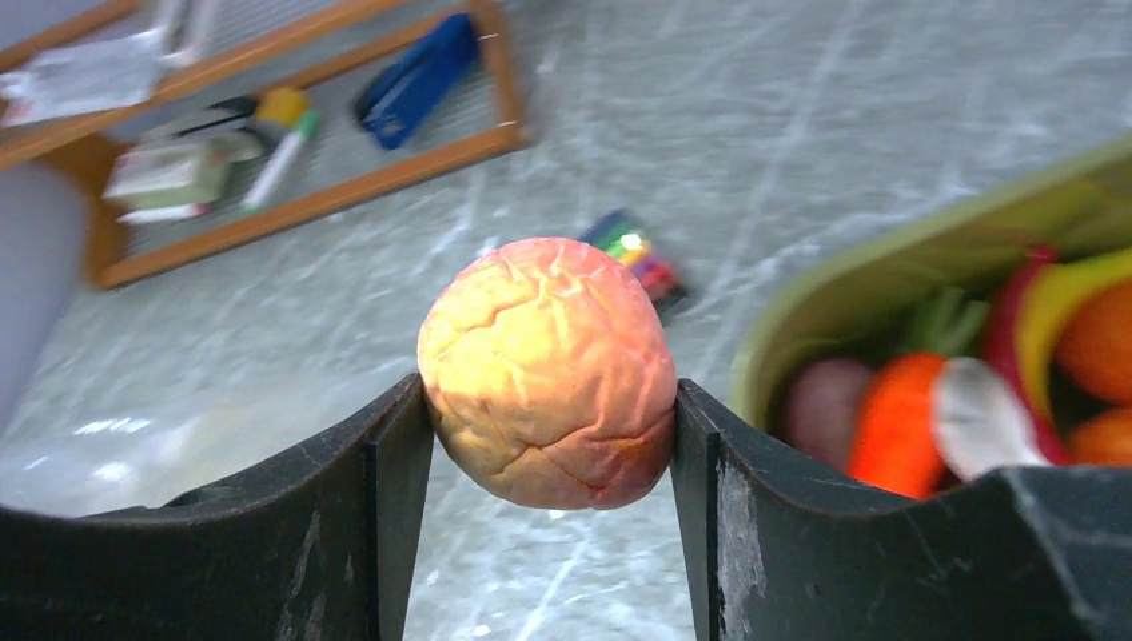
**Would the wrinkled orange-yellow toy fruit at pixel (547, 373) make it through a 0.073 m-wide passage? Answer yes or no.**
Yes

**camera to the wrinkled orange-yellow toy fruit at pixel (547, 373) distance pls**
11.8 cm

